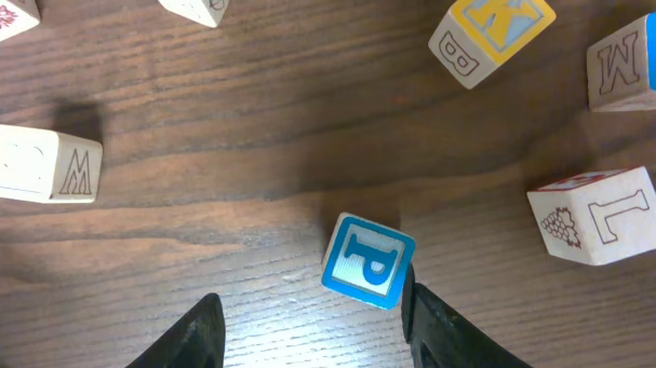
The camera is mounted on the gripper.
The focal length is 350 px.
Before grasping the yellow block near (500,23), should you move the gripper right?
yep

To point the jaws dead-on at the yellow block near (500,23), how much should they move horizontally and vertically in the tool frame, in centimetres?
7.4 centimetres to the right, 7.5 centimetres up

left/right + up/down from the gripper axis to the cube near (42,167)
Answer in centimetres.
10.9 centimetres to the left, 2.1 centimetres up

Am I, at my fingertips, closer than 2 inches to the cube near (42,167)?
nope

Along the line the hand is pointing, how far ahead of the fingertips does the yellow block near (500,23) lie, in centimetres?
roughly 7.7 centimetres

